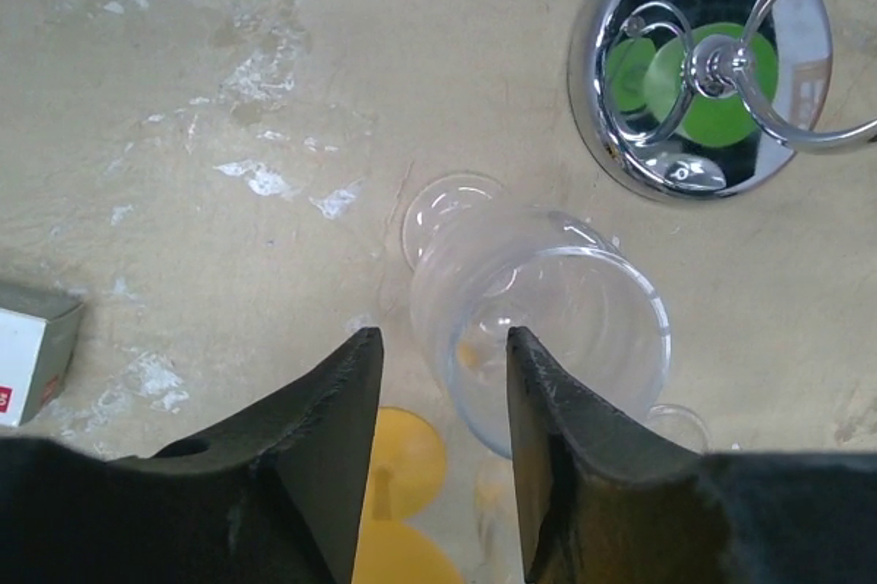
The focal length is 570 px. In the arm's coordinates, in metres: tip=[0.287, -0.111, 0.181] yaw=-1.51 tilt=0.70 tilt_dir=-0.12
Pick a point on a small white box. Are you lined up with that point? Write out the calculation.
Small white box: pixel (40, 321)
Going straight down, the gripper lands at: (412, 243)
Gap right in the picture: about -0.171 m
Gap up in the picture: about -0.027 m
Picture right, in the arm's axes = (cos(yaw), sin(yaw)) = (cos(-1.51), sin(-1.51)) = (0.061, -0.998)
Picture up, in the arm's axes = (-sin(yaw), cos(yaw)) = (0.998, 0.061)
Move = gap right * picture right + gap up * picture up = -0.171 * (0.061, -0.998) + (-0.027) * (0.998, 0.061) = (-0.037, 0.169) m
Goal = tip + move = (0.287, -0.111) + (-0.037, 0.169) = (0.250, 0.058) m
Length of the move = sqrt((-0.037)^2 + 0.169^2) = 0.173 m
Lined up (within 0.02 m)? 0.173 >= 0.02, so no
